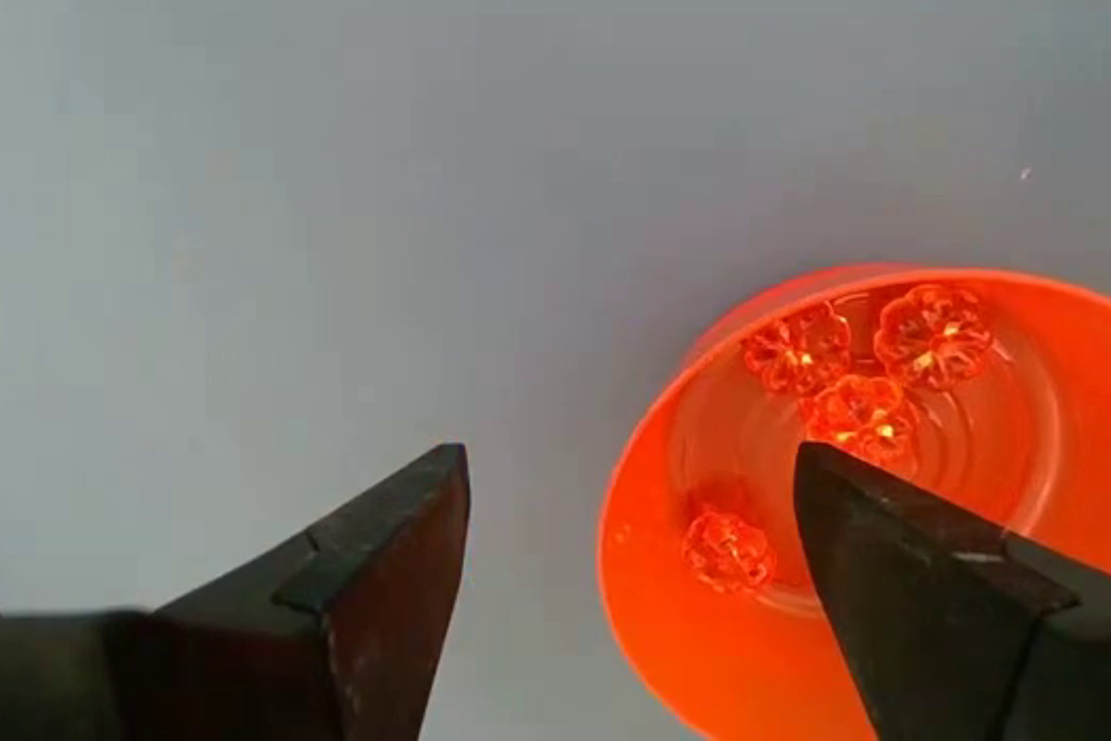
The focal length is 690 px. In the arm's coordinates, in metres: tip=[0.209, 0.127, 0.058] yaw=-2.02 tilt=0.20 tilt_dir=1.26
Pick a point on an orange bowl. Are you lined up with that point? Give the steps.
Orange bowl: at (1097, 456)
Where the gripper would land: (668, 333)
Offset right in the image ≈ 0.095 m
Offset up in the image ≈ -0.017 m
Image right, in the arm's axes = (cos(yaw), sin(yaw)) = (cos(-2.02), sin(-2.02)) = (-0.434, -0.901)
Image up, in the arm's axes = (-sin(yaw), cos(yaw)) = (0.901, -0.434)
Move = offset right × image right + offset up × image up = 0.095 × (-0.434, -0.901) + (-0.017) × (0.901, -0.434) = (-0.057, -0.078) m
New position = tip + move = (0.209, 0.127) + (-0.057, -0.078) = (0.152, 0.049) m
Length of the move = √((-0.057)² + (-0.078)²) = 0.097 m
Lined up (within 0.02 m)? 0.097 ≥ 0.02, so no
